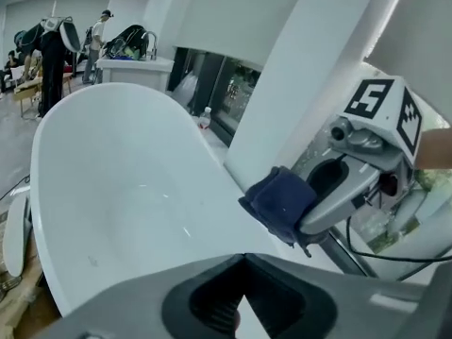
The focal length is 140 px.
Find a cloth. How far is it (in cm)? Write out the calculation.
Location: (281, 197)
Edges: (271, 231), (310, 187)
Size in pixels = √((310 − 271)² + (231 − 187)²) = 59 px
Physical size ≈ 6.4 cm
Distance = focal length × physical size / size in pixels = 140 × 6.4 / 59 = 15.2 cm
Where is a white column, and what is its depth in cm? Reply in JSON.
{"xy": [311, 67], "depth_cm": 28.6}
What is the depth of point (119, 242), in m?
0.560
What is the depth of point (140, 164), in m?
0.722
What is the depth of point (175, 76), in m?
1.268
